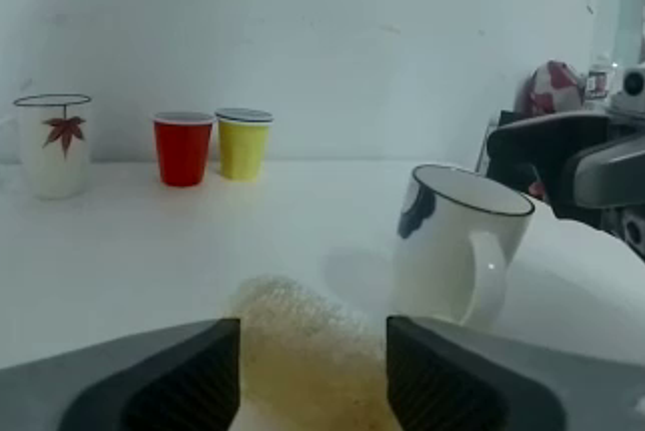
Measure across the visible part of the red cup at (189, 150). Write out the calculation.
True size ≈ 6.1 cm
Endpoints: (155, 150), (209, 150)
Size in the image = 209 − 155 = 54 px
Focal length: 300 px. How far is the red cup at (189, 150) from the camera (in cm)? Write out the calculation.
Distance = focal length × true size ÷ size in the image = 300 × 6.1 ÷ 54 = 33.9 cm
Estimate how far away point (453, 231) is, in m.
0.151
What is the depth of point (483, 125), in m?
0.727
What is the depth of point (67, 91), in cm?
31.5
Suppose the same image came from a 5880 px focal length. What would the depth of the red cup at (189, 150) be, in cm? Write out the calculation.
Distance = focal length × true size ÷ size in the image = 5880 × 6.1 ÷ 54 = 664.2 cm
